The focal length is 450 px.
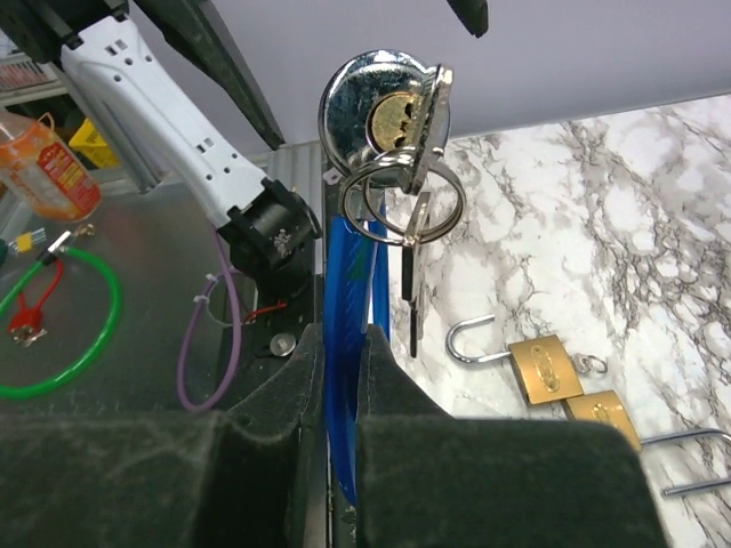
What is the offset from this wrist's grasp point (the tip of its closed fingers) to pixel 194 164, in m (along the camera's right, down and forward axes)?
(-0.154, -0.122, 0.261)

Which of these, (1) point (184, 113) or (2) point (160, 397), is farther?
(2) point (160, 397)

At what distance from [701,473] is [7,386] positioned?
0.736 m

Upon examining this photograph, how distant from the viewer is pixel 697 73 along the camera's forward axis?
686mm

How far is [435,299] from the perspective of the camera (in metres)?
0.518

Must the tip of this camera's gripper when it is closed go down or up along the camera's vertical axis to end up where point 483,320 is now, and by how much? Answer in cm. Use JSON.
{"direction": "down", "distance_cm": 2.8}

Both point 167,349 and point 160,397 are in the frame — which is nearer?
point 160,397

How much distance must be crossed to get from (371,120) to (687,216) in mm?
571

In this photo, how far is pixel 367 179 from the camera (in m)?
0.106

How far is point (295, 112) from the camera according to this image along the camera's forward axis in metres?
0.699

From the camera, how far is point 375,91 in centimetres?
10.7

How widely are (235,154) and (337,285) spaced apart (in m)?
0.364

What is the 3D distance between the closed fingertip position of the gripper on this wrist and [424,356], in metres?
0.341

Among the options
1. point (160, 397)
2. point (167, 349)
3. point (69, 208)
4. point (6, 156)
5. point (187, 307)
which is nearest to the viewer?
point (160, 397)

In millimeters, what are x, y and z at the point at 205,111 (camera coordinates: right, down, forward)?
(-251, -254, 684)

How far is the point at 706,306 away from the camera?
459mm

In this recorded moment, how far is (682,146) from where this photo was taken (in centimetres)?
60.3

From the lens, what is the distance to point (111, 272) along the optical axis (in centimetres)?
62.4

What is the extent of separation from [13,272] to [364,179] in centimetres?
77.1

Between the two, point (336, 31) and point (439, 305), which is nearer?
point (439, 305)

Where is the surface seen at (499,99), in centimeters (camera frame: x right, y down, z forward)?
(20.5, -27.6, 69.7)

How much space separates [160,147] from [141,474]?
1.458 feet

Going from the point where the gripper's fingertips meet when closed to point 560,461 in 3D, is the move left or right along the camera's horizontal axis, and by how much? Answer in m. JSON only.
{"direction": "right", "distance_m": 0.020}

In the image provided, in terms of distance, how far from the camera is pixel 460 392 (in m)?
0.446

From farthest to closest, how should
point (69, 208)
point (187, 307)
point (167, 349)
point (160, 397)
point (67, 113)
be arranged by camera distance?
point (67, 113), point (69, 208), point (187, 307), point (167, 349), point (160, 397)

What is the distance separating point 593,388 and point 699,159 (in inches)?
14.89

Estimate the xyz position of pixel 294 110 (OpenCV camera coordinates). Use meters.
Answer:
(-0.116, -0.258, 0.695)
